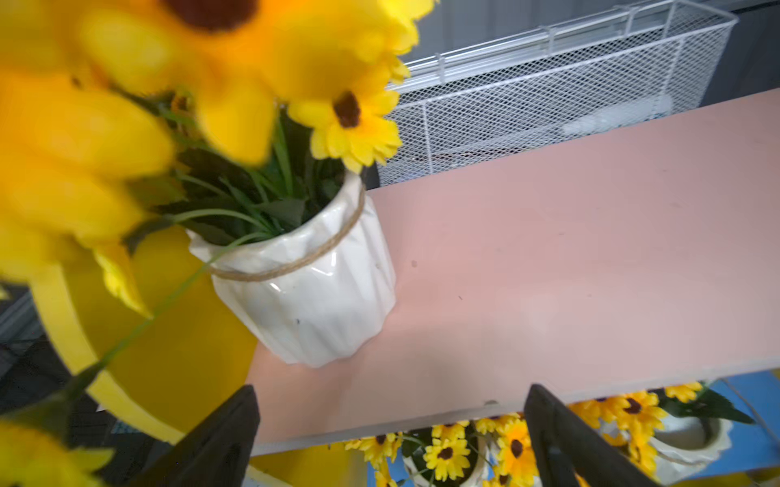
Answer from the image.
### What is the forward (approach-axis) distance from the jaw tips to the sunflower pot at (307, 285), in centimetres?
3.4 cm

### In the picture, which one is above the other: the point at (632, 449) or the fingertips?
the fingertips

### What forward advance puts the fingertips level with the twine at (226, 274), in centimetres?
3.4 cm

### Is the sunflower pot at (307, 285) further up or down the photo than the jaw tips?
up

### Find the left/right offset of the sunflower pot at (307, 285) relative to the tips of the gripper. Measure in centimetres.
3.5 cm to the left

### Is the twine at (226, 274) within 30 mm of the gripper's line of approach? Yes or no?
no

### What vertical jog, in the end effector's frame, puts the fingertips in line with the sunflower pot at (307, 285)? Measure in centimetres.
2.0 cm up

